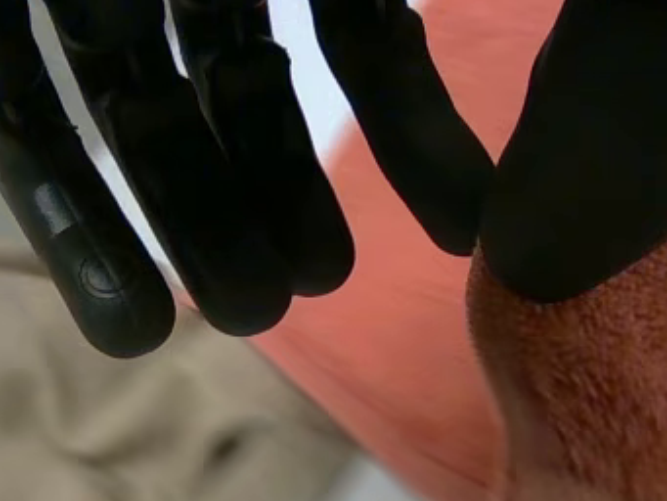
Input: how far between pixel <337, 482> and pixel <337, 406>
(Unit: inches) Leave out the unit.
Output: 1.2
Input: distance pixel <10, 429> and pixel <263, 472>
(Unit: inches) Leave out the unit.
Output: 4.1
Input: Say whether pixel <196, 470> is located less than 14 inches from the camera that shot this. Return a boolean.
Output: True
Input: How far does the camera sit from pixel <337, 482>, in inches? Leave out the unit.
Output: 10.9
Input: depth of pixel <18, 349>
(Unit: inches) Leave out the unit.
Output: 11.6
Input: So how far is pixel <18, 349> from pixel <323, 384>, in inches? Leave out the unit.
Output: 4.7
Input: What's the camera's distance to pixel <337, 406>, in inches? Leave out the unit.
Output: 11.6
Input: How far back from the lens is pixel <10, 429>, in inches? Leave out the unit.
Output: 11.6
